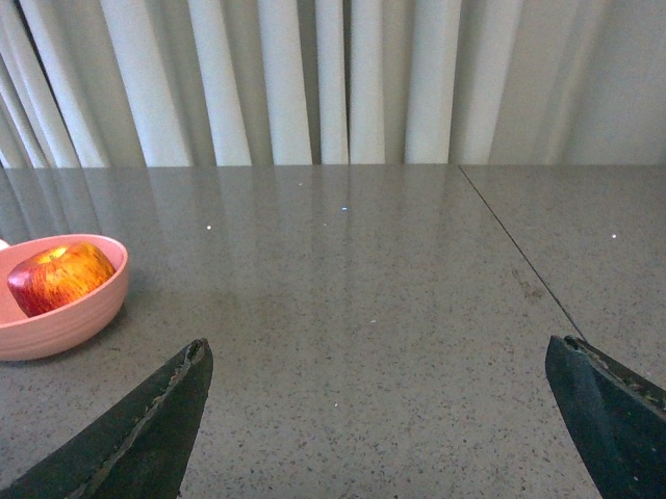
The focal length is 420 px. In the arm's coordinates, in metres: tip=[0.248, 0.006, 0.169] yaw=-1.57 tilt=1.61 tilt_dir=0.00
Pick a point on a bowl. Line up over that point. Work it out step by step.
Bowl: pixel (62, 313)
Going straight down, the gripper lands: below the image
Error right in the image ≈ -0.199 m
Error up in the image ≈ 0.155 m
Image right, in the arm's axes = (cos(yaw), sin(yaw)) = (cos(-1.57), sin(-1.57)) = (0.001, -1.000)
Image up, in the arm's axes = (-sin(yaw), cos(yaw)) = (1.000, 0.001)
Move = error right * image right + error up * image up = -0.199 * (0.001, -1.000) + 0.155 * (1.000, 0.001) = (0.155, 0.199) m
New position = tip + move = (0.248, 0.006) + (0.155, 0.199) = (0.403, 0.205) m
Distance to move = sqrt(0.155^2 + 0.199^2) = 0.252 m
Lined up to begin with (within 0.02 m)? 0.252 >= 0.02, so no
